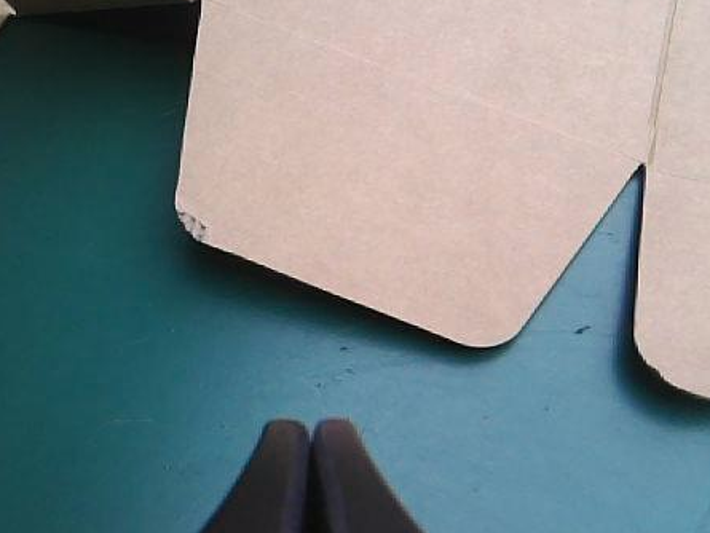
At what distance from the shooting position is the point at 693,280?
11.03 inches

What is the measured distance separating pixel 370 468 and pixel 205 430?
154 millimetres

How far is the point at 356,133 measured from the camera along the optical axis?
1.002ft

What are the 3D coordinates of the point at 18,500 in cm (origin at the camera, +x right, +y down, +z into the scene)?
(-10.1, 7.0, 23.1)

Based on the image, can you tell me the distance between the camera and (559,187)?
29.9 cm

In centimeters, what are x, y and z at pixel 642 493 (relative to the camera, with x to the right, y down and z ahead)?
(8.5, 6.7, 24.2)

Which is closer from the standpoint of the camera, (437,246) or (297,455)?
(297,455)

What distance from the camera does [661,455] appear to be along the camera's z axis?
248 millimetres

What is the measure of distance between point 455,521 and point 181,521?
8.1cm

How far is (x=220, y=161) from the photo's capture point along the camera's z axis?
295 mm

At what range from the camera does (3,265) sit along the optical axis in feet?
0.894

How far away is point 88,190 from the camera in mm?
291

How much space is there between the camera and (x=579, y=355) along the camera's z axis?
0.869ft

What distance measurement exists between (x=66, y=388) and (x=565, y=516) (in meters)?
0.159

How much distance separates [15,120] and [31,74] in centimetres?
2.5

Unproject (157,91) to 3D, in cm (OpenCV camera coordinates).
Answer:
(-8.1, -7.1, 31.8)

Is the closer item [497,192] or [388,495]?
[388,495]

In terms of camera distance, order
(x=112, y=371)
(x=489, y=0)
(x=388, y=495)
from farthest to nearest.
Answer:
(x=489, y=0)
(x=112, y=371)
(x=388, y=495)

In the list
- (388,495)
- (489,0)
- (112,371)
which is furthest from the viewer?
(489,0)

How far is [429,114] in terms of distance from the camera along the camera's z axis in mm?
312

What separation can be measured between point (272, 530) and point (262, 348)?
177 millimetres

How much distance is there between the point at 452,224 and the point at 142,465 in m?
0.135

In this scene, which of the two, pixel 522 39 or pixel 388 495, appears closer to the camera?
pixel 388 495
